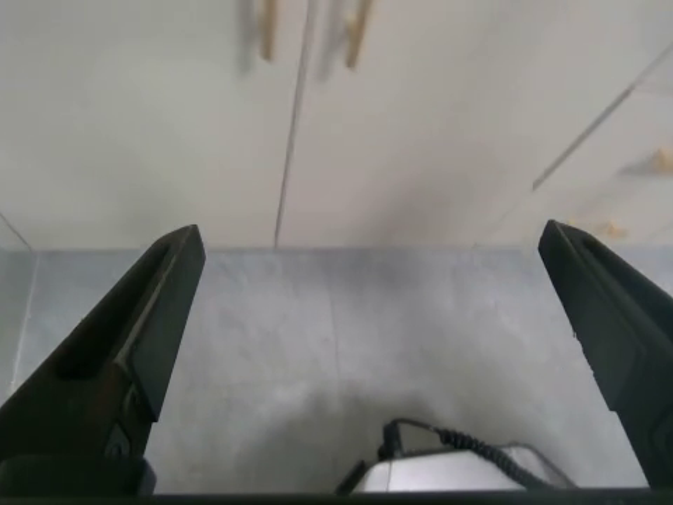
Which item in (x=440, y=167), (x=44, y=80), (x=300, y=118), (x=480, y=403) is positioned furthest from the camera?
(x=480, y=403)

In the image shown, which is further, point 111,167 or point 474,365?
point 474,365

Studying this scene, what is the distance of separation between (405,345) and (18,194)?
0.696 metres

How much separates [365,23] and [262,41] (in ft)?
0.325

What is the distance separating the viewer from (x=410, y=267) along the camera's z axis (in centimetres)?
100.4

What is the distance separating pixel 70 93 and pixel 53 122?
5.6cm

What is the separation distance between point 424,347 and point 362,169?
0.434 metres

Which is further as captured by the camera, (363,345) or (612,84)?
(363,345)

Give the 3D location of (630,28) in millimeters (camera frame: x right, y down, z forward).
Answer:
(315, -240, 487)

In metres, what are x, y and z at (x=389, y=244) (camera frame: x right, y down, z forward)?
(0.102, -0.015, 0.900)

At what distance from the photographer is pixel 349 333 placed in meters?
0.909

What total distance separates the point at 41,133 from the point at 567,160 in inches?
28.07

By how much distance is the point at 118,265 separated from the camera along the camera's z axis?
2.845ft

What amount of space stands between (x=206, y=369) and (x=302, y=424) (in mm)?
197

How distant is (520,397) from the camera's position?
0.918 m

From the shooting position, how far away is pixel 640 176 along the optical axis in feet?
2.540

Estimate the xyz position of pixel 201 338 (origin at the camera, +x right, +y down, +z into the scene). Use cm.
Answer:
(-25.0, 15.9, 84.3)

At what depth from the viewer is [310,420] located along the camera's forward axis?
819 mm

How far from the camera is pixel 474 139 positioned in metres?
0.631

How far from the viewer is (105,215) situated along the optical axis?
68.2cm

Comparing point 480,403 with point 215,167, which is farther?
point 480,403

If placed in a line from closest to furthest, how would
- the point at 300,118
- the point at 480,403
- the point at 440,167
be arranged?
the point at 300,118, the point at 440,167, the point at 480,403

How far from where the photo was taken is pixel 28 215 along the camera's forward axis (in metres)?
0.654
